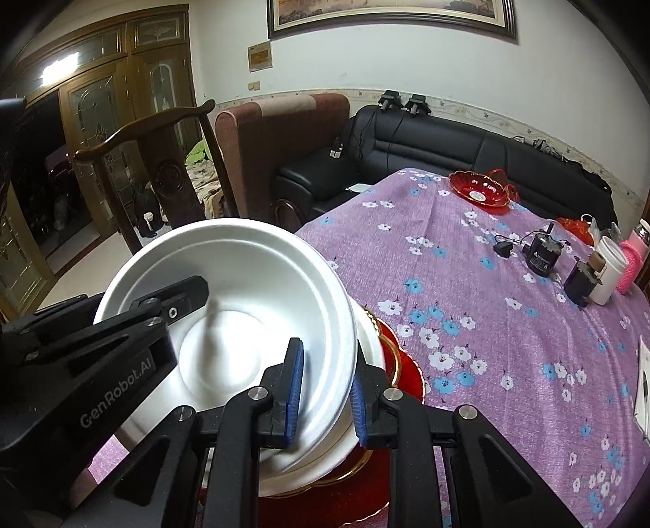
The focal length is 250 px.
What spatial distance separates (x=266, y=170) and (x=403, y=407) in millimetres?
1375

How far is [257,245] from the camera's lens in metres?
0.135

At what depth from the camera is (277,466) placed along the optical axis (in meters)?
0.068

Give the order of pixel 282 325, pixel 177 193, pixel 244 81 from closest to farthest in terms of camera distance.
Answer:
pixel 282 325 < pixel 177 193 < pixel 244 81

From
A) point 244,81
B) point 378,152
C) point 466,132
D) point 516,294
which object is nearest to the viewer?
point 516,294

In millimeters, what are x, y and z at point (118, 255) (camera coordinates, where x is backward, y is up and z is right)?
(-1748, 228, -1887)

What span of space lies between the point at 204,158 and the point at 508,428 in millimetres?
2806

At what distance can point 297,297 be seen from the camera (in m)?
0.134

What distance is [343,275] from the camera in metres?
0.313

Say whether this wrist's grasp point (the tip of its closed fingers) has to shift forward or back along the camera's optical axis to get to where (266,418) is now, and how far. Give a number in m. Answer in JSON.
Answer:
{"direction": "back", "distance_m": 0.060}

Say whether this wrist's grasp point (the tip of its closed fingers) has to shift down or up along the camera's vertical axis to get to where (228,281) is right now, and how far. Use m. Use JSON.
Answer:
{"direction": "up", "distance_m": 0.036}

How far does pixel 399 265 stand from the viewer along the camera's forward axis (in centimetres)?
32.2

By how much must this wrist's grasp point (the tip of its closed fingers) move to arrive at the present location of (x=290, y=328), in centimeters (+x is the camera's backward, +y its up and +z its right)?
(-1.0, 0.9, -1.8)

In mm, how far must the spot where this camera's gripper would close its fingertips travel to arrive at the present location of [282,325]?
29

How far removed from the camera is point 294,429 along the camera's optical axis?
0.070 m

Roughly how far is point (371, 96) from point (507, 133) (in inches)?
37.99

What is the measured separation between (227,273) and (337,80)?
6.522 ft

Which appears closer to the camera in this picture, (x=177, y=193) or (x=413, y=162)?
(x=177, y=193)

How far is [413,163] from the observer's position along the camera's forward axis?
1.253 meters

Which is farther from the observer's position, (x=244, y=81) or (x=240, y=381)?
(x=244, y=81)

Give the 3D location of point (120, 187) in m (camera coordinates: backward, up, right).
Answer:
(-2.023, 1.068, -2.291)

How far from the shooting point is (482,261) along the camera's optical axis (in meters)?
0.332

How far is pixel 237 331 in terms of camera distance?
0.146m

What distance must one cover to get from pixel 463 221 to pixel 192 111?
754 millimetres

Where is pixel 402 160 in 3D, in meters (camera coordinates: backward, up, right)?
(-1.286, 0.703, 0.482)

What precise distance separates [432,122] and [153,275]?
157.9 cm

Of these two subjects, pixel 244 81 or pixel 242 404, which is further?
pixel 244 81
